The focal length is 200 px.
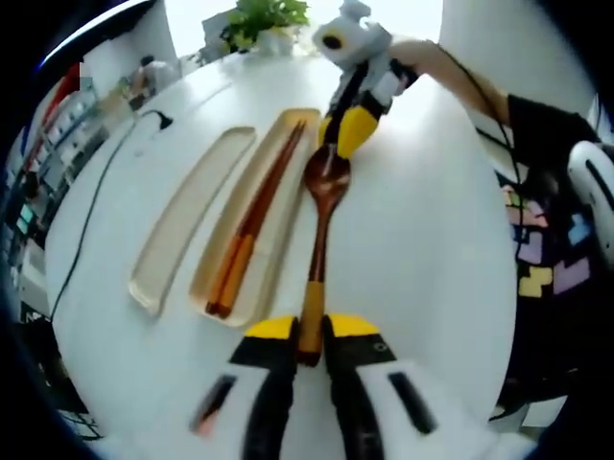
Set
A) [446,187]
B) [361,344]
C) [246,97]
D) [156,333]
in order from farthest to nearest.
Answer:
[246,97]
[446,187]
[156,333]
[361,344]

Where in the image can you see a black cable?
[89,217]

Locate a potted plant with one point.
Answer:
(265, 20)

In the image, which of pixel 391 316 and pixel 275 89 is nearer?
pixel 391 316

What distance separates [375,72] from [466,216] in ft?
0.542

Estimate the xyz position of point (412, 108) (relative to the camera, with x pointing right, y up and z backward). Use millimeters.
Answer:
(169, 202, -269)

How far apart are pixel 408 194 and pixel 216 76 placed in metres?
0.741

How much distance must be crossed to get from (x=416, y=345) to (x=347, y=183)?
0.140 meters

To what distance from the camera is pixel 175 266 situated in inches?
5.56

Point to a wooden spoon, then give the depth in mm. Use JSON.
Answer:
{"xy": [323, 192], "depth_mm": 163}

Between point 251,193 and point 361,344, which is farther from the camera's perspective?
point 251,193

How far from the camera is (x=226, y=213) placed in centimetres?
15.2

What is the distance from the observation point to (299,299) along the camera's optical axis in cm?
12.7

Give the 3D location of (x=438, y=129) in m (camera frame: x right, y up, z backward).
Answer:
(0.191, 0.148, -0.235)

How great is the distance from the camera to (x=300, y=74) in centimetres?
38.4

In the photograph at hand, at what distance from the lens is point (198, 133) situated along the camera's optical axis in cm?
25.8

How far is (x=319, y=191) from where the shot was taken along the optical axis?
16.3 centimetres

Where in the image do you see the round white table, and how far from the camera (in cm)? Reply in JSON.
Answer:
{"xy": [422, 250], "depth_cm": 14.0}

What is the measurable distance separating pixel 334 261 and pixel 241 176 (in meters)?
0.105

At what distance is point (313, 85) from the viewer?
326mm

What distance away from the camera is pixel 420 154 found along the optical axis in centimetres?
20.1
